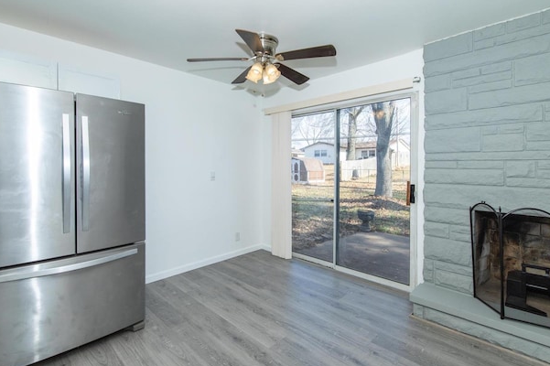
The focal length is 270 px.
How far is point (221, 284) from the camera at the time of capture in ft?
10.6

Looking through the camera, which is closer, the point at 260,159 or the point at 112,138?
the point at 112,138

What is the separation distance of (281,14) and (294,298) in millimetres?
2642

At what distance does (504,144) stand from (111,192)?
10.6ft

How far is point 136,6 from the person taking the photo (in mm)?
2114

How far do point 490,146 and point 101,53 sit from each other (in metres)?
3.85

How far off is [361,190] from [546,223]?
5.60 feet

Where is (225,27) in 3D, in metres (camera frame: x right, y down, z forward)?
(-0.43, -1.35, 2.41)

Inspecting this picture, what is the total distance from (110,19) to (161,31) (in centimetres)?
39

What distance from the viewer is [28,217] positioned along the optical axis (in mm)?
1824

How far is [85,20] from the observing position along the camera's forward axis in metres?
2.33

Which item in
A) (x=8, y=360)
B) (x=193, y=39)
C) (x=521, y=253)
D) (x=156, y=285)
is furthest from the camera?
(x=156, y=285)

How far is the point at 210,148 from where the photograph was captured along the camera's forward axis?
12.7 ft

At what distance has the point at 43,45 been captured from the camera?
2589mm

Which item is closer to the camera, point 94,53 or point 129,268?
point 129,268

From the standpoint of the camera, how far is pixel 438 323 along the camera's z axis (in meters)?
2.33

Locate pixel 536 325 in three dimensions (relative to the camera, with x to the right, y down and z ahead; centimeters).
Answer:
(191, 104, 195)

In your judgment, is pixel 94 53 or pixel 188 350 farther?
pixel 94 53

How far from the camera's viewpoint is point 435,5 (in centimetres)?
205

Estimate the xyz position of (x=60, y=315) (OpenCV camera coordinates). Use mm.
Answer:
(-1489, 921, 1930)

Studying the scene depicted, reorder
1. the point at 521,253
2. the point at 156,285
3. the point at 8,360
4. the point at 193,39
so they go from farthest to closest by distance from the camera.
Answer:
1. the point at 156,285
2. the point at 193,39
3. the point at 521,253
4. the point at 8,360

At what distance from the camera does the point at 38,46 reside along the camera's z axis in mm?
2566

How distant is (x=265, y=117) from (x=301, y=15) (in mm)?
2352
